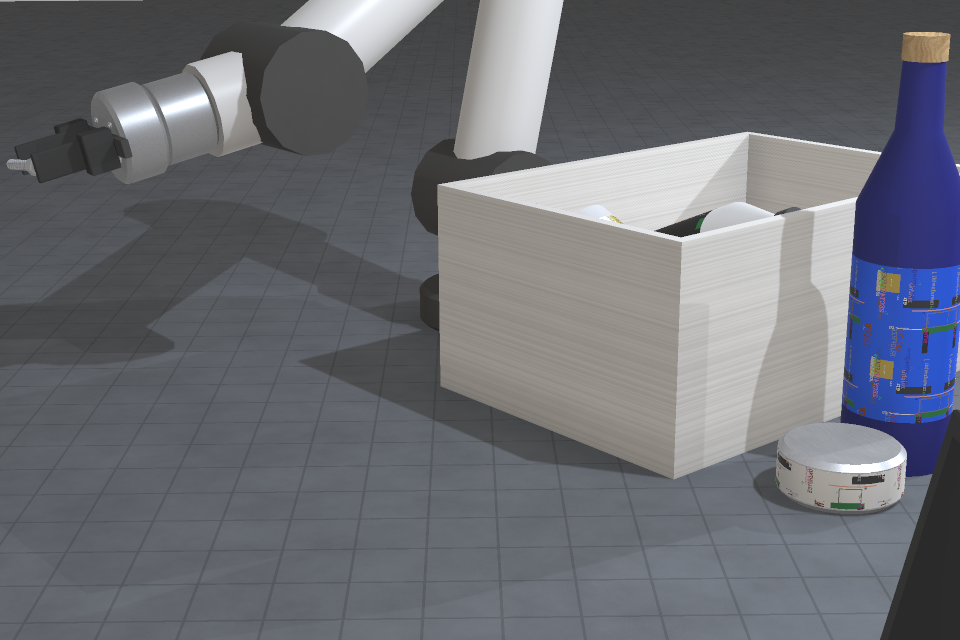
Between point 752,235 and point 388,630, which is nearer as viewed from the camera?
point 388,630

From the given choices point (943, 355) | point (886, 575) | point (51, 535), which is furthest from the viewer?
point (943, 355)

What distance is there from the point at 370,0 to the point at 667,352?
399 millimetres

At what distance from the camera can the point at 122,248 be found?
5.440 feet

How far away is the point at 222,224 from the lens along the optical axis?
1.773 m

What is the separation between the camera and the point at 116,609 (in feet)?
2.714

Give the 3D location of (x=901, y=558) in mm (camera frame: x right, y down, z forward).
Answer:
(259, 146, 883)

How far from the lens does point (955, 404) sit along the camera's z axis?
1.143 meters

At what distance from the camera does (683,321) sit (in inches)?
38.28

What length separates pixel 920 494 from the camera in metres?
0.975

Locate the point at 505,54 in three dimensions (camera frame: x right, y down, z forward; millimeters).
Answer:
(23, -238, 1289)

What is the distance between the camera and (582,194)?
123.8 cm

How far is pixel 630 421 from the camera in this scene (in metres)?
1.025

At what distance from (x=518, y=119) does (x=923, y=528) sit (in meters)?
0.774

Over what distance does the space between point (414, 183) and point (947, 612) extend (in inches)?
34.34

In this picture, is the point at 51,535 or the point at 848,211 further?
the point at 848,211

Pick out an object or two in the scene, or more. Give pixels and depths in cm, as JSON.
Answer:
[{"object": "can", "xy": [841, 468], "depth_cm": 93.5}]

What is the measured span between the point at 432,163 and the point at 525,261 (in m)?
0.291
